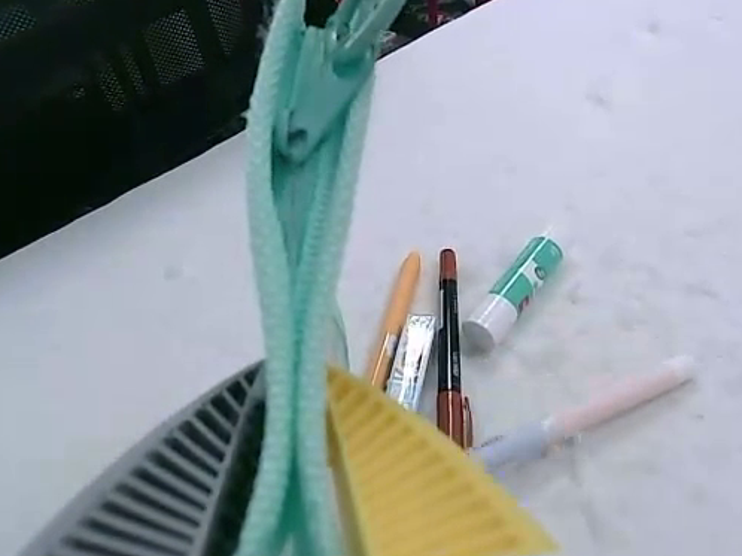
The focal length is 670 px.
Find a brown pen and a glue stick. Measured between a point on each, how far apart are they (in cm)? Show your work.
Brown pen: pixel (450, 407), depth ≈ 30.8 cm
Glue stick: pixel (537, 263), depth ≈ 35.2 cm
Gap across the image ≈ 8.4 cm
Depth gap = 35.2 − 30.8 = 4.4 cm
Total distance = √(gap across the image² + depth gap²) = √(8.4² + 4.4²) = 9.5 cm
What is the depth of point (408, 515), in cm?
9.4
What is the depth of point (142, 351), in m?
0.40
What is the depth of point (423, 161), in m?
0.47
